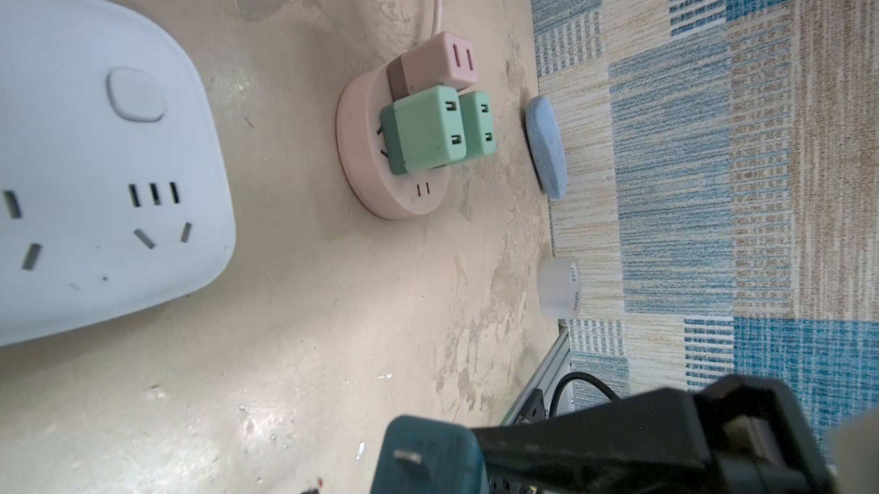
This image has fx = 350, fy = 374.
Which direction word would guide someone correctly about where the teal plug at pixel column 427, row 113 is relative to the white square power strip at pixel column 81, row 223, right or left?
right
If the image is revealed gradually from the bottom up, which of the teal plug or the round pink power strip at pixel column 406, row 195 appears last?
the teal plug
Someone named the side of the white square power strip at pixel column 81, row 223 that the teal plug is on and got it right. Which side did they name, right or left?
right
